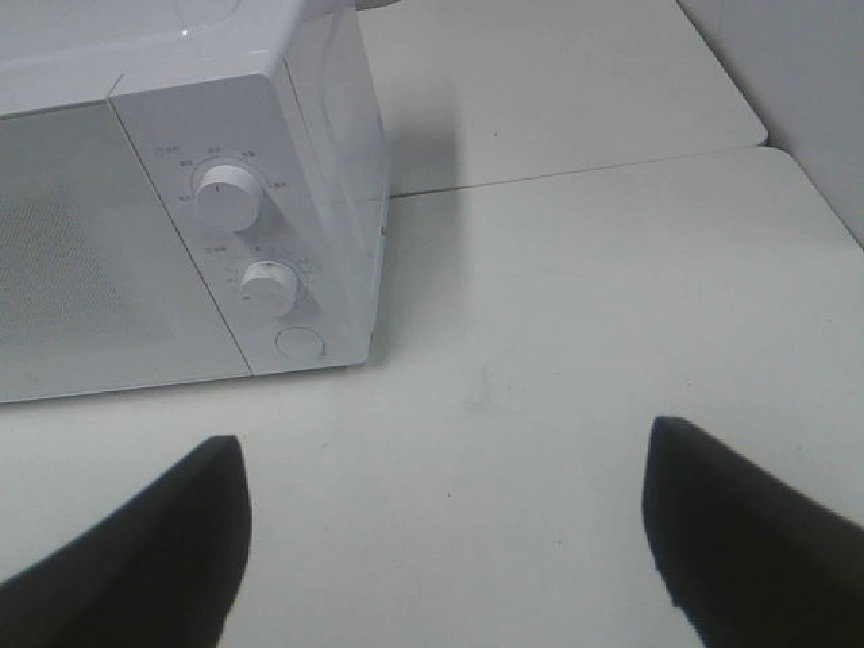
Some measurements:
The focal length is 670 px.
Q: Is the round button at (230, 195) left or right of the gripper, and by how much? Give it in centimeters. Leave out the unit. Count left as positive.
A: 11.1
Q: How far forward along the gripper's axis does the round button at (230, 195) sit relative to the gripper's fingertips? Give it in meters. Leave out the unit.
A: 0.288
